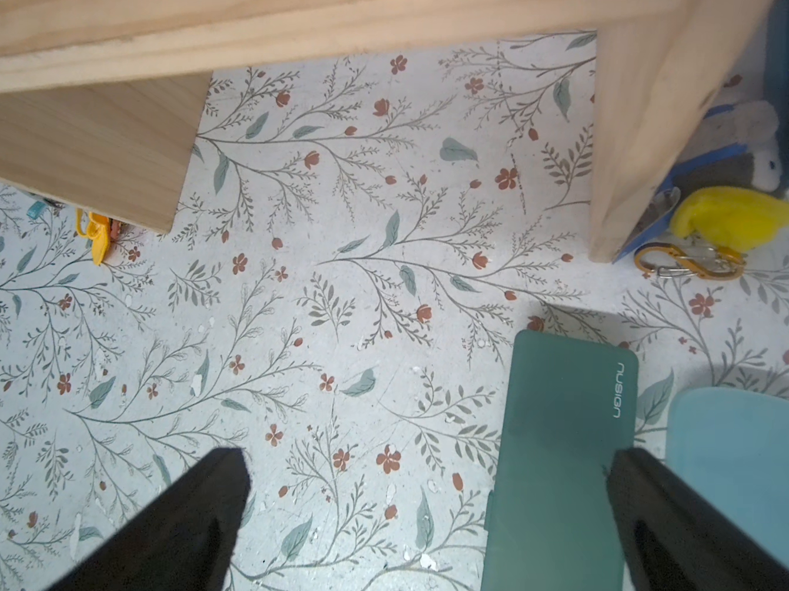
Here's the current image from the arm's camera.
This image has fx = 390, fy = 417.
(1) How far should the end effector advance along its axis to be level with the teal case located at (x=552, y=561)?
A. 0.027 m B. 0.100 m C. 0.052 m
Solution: C
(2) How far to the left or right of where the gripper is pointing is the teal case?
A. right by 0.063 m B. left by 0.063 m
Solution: A
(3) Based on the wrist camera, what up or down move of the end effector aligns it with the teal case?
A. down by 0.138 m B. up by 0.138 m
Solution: A
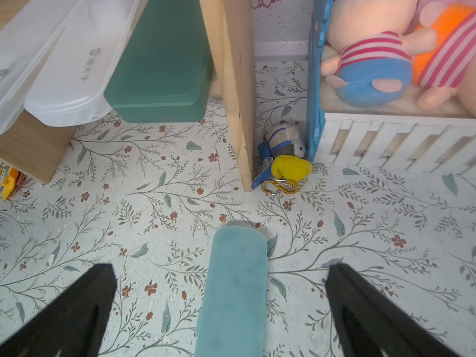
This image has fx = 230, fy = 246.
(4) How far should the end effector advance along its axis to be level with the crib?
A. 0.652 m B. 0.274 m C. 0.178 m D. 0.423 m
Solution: C
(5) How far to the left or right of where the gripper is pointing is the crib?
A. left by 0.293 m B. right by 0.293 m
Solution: B
